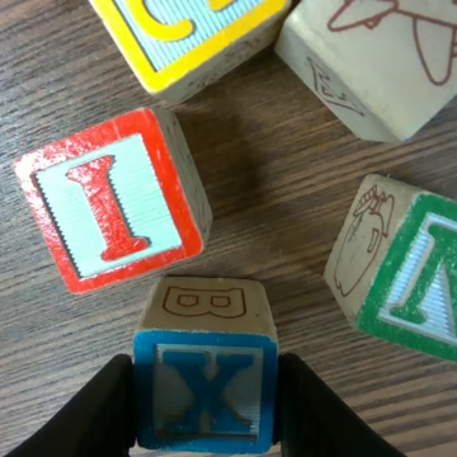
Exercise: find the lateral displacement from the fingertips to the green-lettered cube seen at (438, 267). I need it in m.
0.045 right
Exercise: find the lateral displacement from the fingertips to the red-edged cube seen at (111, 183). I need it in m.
0.017 left
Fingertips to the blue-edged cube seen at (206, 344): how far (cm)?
1.5
